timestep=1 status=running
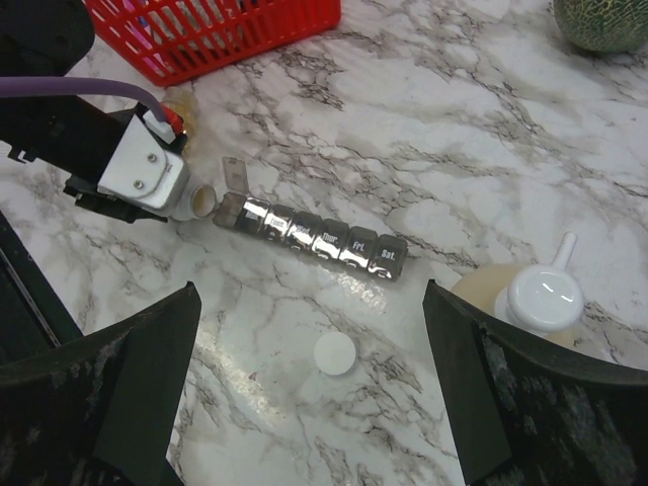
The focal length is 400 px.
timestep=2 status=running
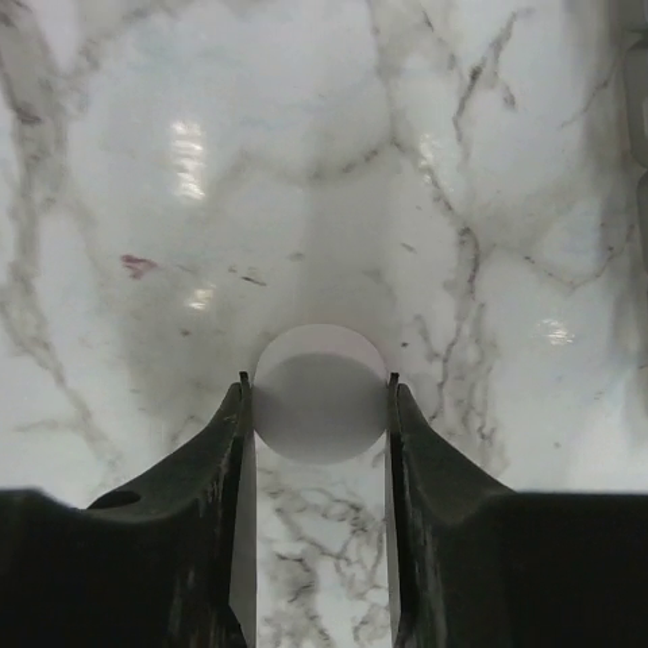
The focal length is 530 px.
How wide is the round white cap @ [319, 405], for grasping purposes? Around 1.4 inches.
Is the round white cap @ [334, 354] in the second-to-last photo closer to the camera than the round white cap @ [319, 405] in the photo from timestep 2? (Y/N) N.
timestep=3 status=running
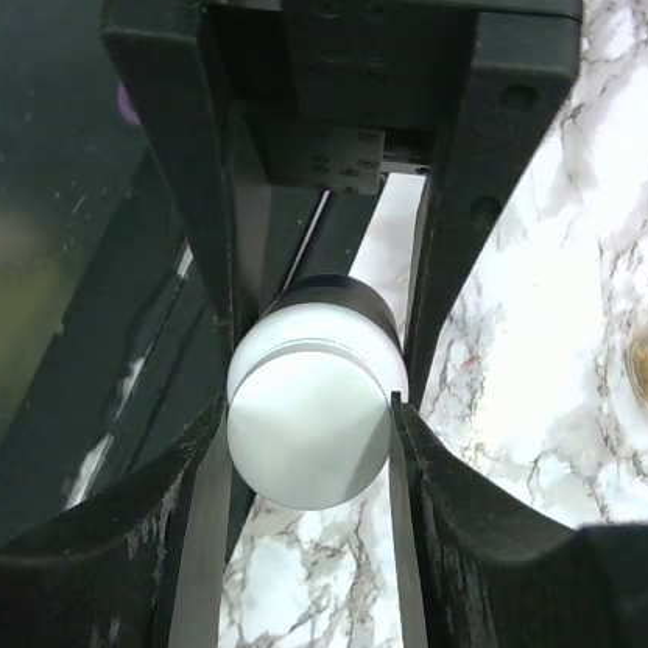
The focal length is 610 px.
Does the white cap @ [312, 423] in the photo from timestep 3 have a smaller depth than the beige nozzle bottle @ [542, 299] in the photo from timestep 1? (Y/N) Y.
